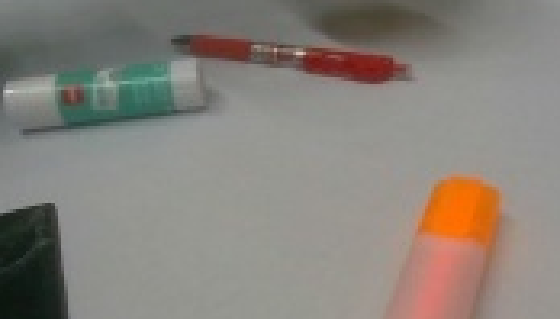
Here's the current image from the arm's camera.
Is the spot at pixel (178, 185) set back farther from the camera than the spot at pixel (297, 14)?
no
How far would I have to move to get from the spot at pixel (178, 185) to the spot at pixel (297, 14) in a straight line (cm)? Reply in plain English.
~18.8cm
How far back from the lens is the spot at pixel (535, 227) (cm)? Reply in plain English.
It's 25.8cm away.
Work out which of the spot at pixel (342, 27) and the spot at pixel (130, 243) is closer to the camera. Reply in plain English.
Pretty sure it's the spot at pixel (130, 243).
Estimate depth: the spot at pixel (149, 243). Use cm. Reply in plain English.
28.2cm, roughly.
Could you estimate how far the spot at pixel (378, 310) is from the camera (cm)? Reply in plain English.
The spot at pixel (378, 310) sits about 23.4cm away.
